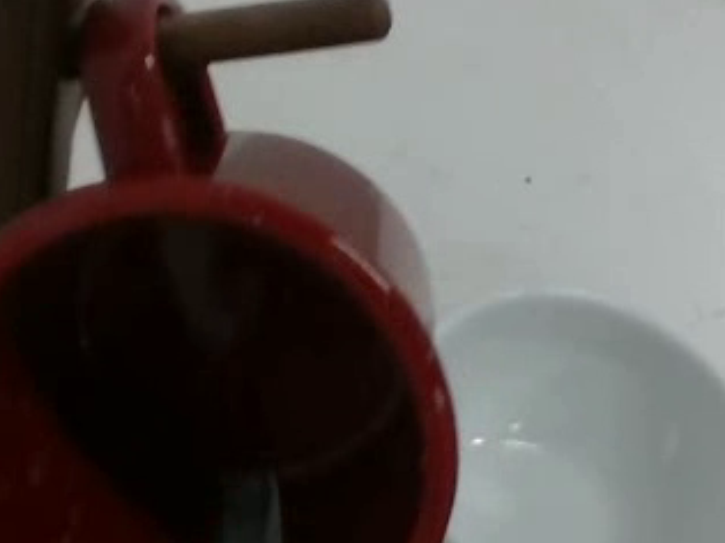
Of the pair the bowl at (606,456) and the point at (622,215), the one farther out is the point at (622,215).
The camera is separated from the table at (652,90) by 0.771 metres.
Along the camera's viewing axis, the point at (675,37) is 0.808 metres out.
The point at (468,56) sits 0.747 metres from the camera.
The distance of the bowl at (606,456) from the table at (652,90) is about 0.279 metres.
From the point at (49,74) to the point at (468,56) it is 0.493 metres.
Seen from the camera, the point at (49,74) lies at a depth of 0.274 metres.
